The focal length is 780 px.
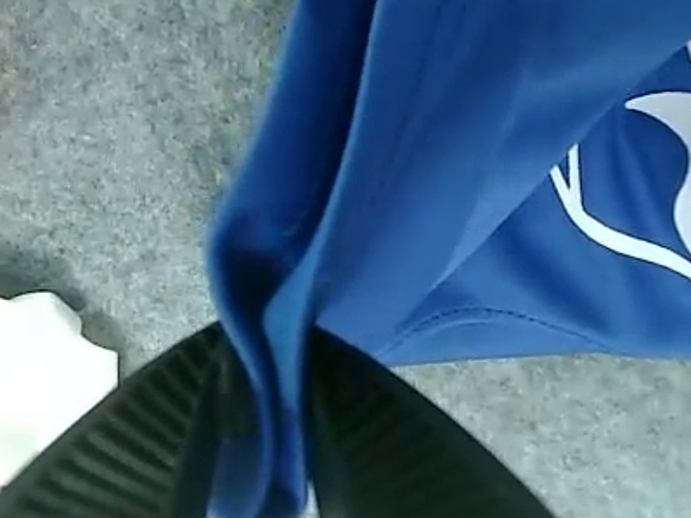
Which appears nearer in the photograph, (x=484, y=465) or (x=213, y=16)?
(x=484, y=465)

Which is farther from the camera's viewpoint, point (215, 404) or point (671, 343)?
point (671, 343)

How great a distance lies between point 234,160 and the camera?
219mm

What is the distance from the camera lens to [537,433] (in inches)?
9.65

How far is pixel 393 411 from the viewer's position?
0.111 m

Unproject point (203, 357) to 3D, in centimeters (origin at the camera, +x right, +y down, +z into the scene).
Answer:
(-2.2, 1.5, 12.1)

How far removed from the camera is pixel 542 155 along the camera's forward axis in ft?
0.557

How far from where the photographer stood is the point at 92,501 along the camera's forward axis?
0.293ft

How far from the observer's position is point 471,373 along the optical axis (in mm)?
239

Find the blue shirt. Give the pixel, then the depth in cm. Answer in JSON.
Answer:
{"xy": [504, 130], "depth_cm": 16.6}

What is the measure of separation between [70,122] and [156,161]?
2.7cm

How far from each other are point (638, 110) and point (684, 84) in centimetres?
1.1

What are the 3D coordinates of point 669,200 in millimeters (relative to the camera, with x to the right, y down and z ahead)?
(75, -14, 185)

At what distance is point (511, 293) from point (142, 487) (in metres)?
0.123

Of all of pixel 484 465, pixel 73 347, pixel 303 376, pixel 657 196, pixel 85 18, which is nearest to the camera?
pixel 484 465

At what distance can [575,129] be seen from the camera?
168mm

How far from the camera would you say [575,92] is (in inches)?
6.42

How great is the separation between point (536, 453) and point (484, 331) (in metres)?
0.065
